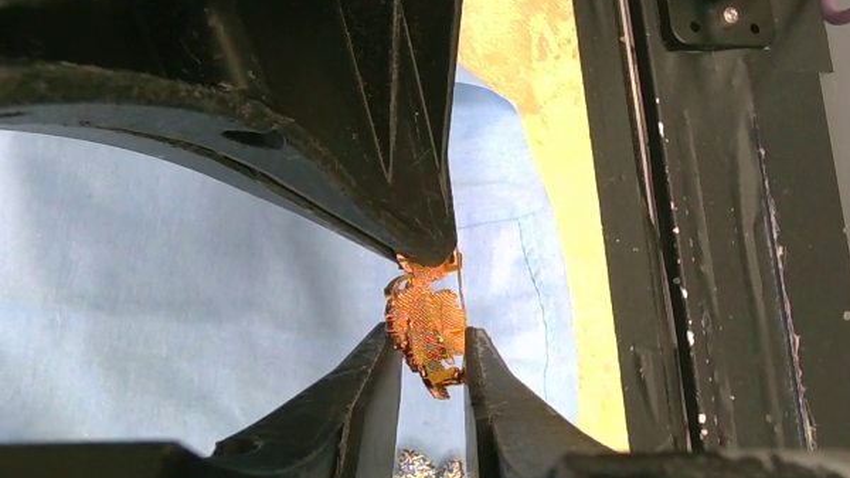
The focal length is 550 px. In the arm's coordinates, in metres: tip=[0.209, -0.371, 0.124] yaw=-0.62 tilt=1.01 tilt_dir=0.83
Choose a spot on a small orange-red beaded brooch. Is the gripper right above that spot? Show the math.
Small orange-red beaded brooch: pixel (427, 318)
Going straight down, the gripper lands at: (431, 336)
Gap right in the image ≈ -0.003 m
Gap up in the image ≈ 0.005 m
Image right, in the arm's axes = (cos(yaw), sin(yaw)) = (cos(-0.62), sin(-0.62)) = (0.814, -0.581)
Image up, in the arm's axes = (-sin(yaw), cos(yaw)) = (0.581, 0.814)
Move = gap right × image right + gap up × image up = -0.003 × (0.814, -0.581) + 0.005 × (0.581, 0.814) = (0.000, 0.006) m
New position = tip + move = (0.209, -0.371) + (0.000, 0.006) = (0.209, -0.365) m
Length of the move = √(0.000² + 0.006²) = 0.006 m
Lined up (within 0.02 m)? 0.006 < 0.02, so yes
